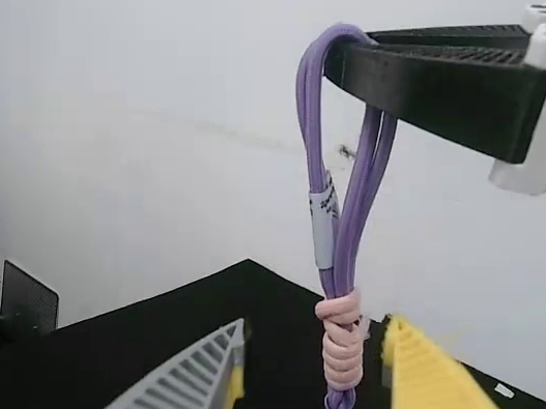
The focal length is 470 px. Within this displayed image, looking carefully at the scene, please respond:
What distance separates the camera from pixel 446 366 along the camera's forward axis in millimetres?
94

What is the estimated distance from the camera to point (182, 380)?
0.093m

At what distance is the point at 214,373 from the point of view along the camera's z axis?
98 millimetres

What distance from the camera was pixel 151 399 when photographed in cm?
8.7

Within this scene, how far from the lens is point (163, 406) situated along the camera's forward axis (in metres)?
0.086
